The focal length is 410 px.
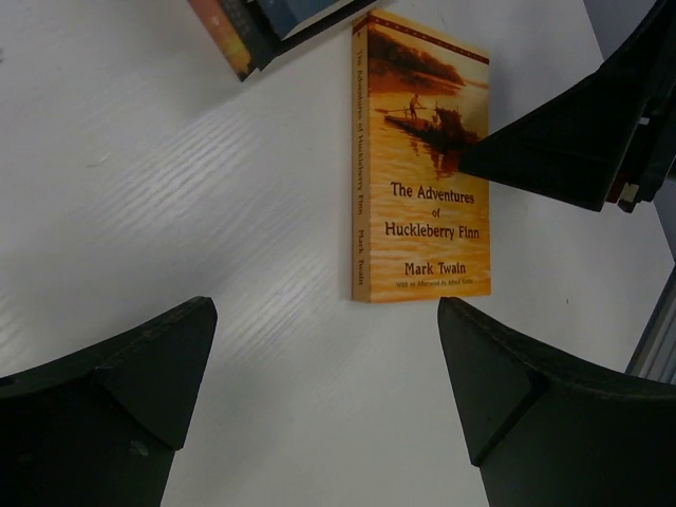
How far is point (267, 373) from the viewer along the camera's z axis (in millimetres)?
222

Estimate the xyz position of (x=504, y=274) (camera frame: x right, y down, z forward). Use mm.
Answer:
(133, 12, 335)

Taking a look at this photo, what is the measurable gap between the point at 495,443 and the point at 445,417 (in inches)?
8.48

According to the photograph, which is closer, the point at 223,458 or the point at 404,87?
the point at 223,458

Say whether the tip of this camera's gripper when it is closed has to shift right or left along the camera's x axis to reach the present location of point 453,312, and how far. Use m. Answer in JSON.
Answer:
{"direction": "right", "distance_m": 0.042}

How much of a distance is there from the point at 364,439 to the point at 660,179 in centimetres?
21.9

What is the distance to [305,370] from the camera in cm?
23.5

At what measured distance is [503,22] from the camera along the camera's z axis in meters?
0.335

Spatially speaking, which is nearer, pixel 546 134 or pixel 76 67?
pixel 76 67

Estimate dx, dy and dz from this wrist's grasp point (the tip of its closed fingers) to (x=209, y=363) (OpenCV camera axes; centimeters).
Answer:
(-6.0, 3.6, 5.6)

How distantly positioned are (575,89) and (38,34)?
0.242 m

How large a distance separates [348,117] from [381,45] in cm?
4.6

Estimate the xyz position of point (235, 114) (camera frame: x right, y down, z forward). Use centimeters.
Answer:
(-5.5, -7.5, 21.3)

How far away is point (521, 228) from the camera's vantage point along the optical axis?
0.348 meters

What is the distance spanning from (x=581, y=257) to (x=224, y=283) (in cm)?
35.3

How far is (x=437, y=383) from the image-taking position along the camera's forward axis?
292 mm

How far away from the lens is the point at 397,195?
24.8cm

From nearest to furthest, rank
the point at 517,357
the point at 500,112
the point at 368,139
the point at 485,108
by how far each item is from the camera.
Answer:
1. the point at 517,357
2. the point at 368,139
3. the point at 485,108
4. the point at 500,112

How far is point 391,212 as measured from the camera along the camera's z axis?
245 mm

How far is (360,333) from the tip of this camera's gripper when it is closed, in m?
0.112

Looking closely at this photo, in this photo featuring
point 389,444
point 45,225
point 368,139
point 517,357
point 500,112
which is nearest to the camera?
point 517,357

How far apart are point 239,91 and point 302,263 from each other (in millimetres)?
97

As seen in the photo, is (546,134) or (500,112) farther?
(500,112)

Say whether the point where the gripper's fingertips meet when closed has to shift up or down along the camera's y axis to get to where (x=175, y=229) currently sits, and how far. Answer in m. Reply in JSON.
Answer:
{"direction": "up", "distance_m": 0.030}

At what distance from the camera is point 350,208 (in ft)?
0.827

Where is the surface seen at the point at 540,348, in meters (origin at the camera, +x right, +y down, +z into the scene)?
(0.046, 0.020, 0.094)

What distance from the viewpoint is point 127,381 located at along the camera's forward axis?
3.53 inches
